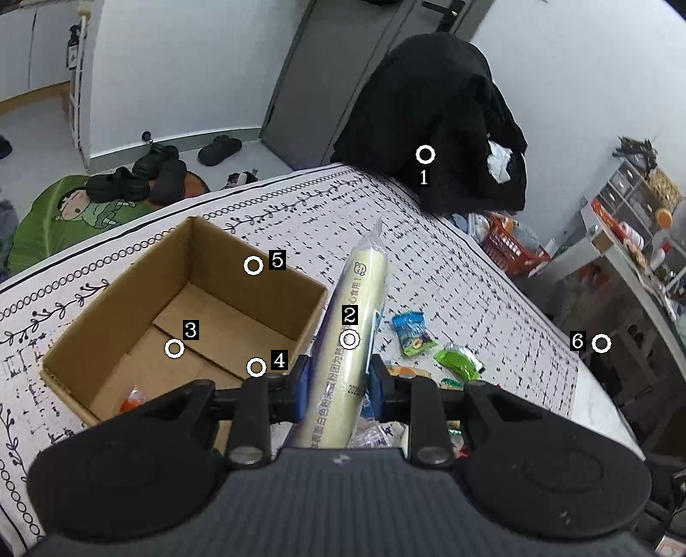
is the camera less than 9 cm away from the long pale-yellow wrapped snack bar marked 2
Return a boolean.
False
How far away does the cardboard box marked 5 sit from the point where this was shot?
Approx. 28.4 cm.
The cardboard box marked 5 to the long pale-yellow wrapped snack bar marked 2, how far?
Approx. 17.8 cm.
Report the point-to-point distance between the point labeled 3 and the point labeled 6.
Approx. 105.5 cm.
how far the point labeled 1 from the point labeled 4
Approx. 49.3 cm.
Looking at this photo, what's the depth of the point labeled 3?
Approx. 27.7 cm.
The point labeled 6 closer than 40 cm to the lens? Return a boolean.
False
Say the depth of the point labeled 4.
Approx. 29.6 cm.
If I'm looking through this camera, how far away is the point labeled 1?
Approx. 56.3 cm.
